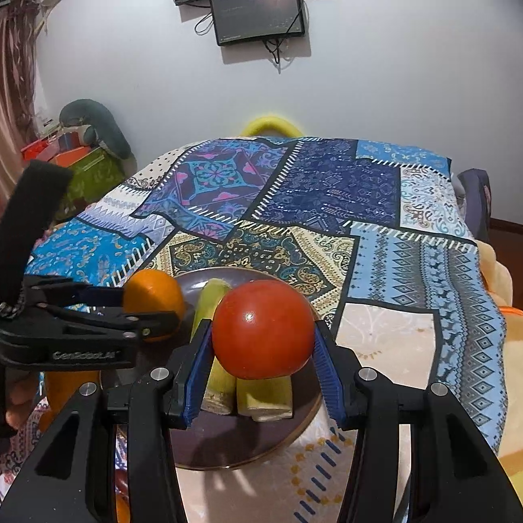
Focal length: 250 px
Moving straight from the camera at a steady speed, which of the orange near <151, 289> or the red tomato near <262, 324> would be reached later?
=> The orange.
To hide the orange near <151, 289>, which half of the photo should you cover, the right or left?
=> Left.
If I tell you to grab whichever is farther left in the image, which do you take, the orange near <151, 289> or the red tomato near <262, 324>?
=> The orange.
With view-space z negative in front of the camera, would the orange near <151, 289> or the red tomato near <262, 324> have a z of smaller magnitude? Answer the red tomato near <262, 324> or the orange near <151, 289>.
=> The red tomato.
